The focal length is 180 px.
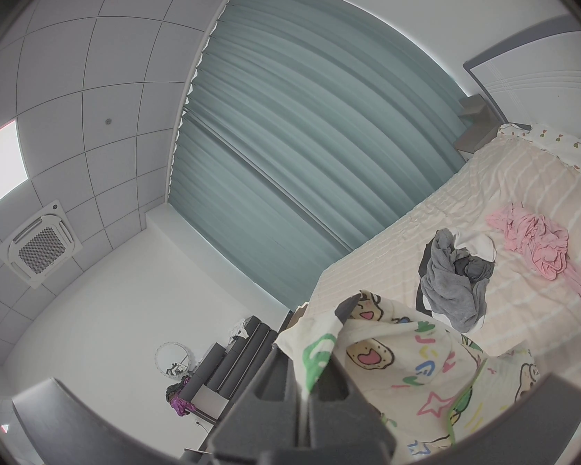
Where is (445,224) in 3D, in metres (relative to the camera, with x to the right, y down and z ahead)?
(0.755, -0.043, 0.696)

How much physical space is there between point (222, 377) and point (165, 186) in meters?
2.93

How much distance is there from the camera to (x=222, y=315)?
97.62 inches

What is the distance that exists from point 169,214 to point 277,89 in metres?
2.58

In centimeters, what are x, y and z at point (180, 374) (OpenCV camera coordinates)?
(-146.5, 184.8, 173.2)

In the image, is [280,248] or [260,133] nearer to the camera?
[260,133]

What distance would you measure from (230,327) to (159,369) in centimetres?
119.8

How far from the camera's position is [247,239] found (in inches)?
93.58

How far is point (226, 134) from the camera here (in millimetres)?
1713

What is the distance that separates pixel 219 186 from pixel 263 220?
70.8 cm

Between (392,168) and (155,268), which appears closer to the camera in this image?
(392,168)

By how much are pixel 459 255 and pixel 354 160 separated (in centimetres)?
113.3

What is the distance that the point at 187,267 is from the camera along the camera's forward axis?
8.511 feet

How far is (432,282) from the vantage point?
18.72 inches

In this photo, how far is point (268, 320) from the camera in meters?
2.61

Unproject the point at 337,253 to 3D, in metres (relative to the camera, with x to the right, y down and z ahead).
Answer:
(0.505, 0.226, 1.881)

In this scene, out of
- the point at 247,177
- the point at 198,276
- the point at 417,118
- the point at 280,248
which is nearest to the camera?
the point at 417,118

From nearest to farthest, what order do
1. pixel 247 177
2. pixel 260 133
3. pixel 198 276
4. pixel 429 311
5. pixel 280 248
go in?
1. pixel 429 311
2. pixel 260 133
3. pixel 247 177
4. pixel 280 248
5. pixel 198 276

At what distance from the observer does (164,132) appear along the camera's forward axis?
1.81 metres

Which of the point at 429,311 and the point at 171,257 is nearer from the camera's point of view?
the point at 429,311

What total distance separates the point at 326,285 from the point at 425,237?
0.91m

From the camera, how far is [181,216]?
9.295 ft

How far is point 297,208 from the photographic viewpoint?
5.955ft
